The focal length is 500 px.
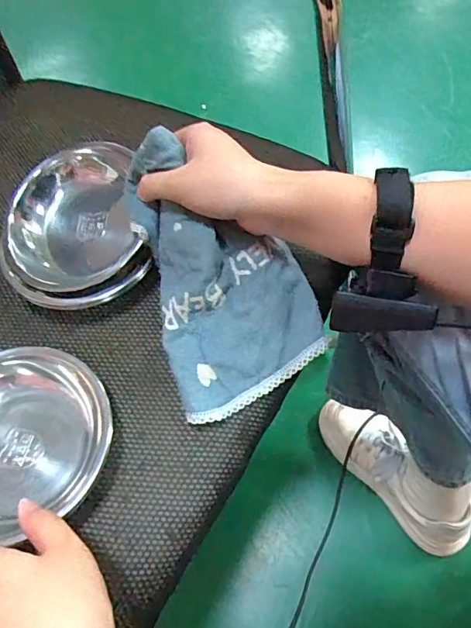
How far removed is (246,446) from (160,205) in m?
0.20

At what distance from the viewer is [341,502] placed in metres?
0.79

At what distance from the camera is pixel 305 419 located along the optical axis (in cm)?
83.7

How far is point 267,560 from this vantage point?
748 mm

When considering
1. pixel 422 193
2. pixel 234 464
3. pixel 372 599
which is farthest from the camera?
pixel 372 599

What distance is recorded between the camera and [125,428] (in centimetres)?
38.4

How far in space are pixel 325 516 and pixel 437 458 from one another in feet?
0.85

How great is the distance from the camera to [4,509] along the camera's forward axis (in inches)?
13.56

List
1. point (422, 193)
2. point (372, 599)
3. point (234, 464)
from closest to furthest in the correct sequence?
point (422, 193)
point (234, 464)
point (372, 599)

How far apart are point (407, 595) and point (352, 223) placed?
2.056ft

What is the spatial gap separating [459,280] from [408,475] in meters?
0.43

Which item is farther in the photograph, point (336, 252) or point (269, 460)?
point (269, 460)

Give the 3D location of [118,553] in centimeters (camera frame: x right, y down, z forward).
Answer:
(-7.9, 16.3, 33.8)

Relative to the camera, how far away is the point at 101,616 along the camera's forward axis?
23.4 cm

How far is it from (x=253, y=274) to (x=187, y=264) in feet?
0.17

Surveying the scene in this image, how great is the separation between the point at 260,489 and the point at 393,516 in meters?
0.21

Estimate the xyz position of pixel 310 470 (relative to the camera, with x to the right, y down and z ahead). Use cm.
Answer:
(12.2, 25.4, 81.1)

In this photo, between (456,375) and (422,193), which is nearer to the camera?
(422,193)

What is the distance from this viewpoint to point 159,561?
0.34m

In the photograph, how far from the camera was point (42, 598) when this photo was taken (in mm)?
235

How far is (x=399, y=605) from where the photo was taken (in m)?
0.72

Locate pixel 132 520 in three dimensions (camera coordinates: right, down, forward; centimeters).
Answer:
(-7.3, 14.6, 35.3)
